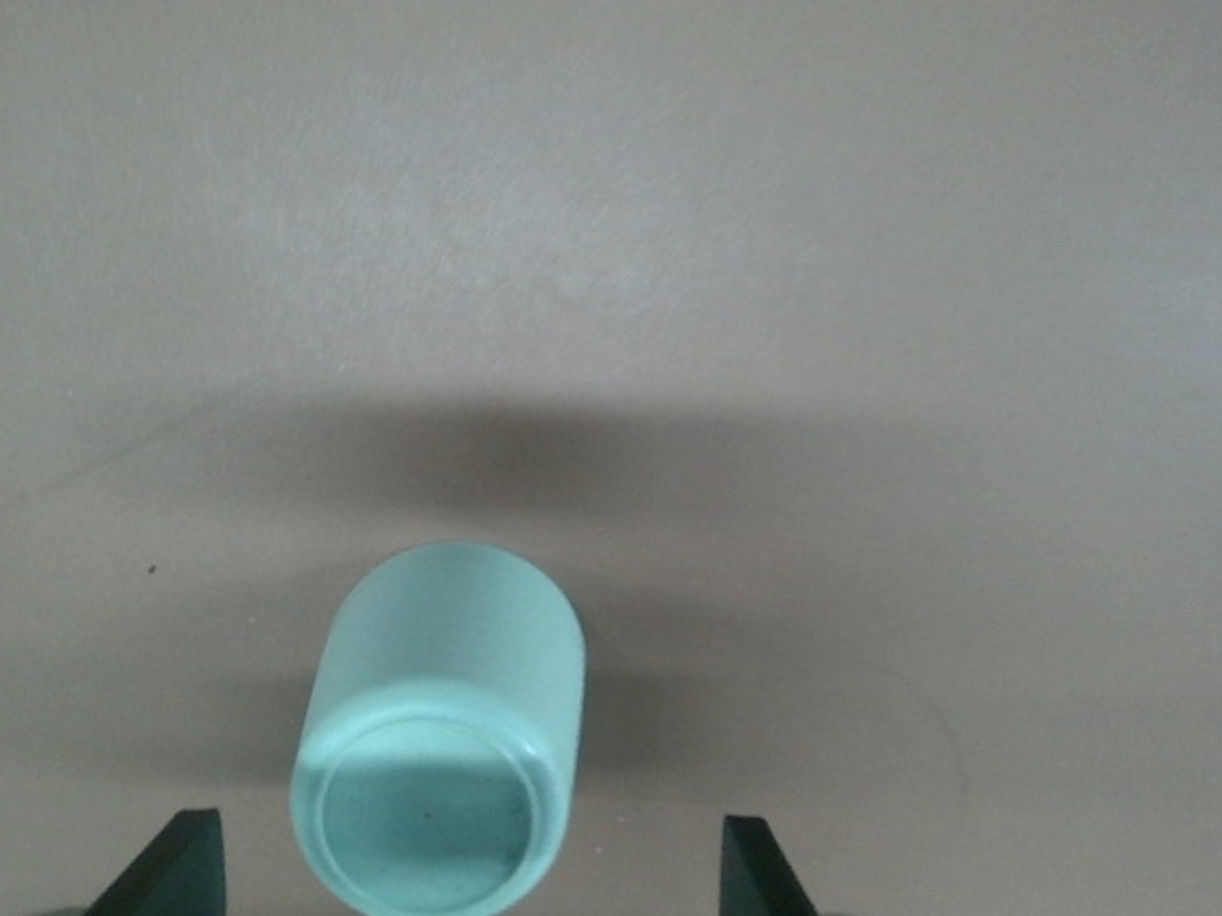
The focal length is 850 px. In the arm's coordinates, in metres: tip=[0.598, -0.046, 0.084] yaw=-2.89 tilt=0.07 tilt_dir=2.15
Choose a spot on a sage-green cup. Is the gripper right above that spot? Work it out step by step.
Sage-green cup: at (444, 733)
Going straight down, the gripper lands at: (482, 813)
Error right in the image ≈ -0.007 m
Error up in the image ≈ 0.018 m
Image right, in the arm's axes = (cos(yaw), sin(yaw)) = (cos(-2.89), sin(-2.89)) = (-0.969, -0.249)
Image up, in the arm's axes = (-sin(yaw), cos(yaw)) = (0.249, -0.969)
Move = error right × image right + error up × image up = -0.007 × (-0.969, -0.249) + 0.018 × (0.249, -0.969) = (0.011, -0.016) m
New position = tip + move = (0.598, -0.046) + (0.011, -0.016) = (0.609, -0.062) m
Distance to move = √(0.011² + (-0.016)²) = 0.019 m
Lined up (within 0.02 m)? 0.019 < 0.02, so yes
